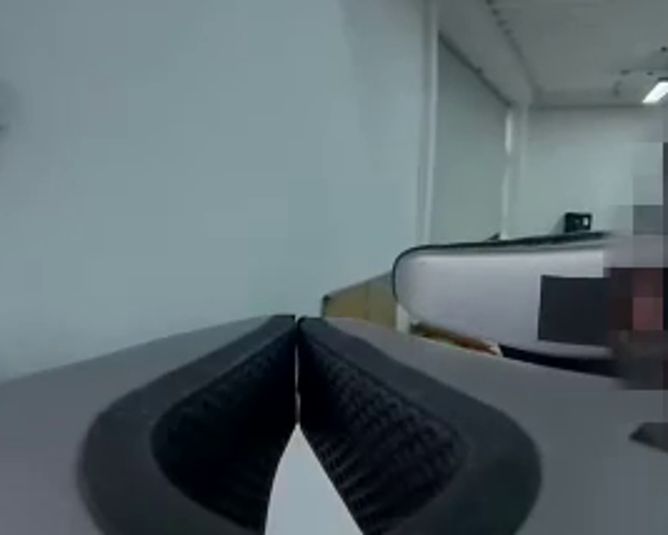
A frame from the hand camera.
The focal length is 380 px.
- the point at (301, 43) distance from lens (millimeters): 1023
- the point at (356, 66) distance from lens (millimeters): 1298
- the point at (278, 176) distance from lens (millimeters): 1087
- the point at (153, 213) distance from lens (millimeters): 787
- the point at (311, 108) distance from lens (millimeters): 1138
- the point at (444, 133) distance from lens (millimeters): 2645
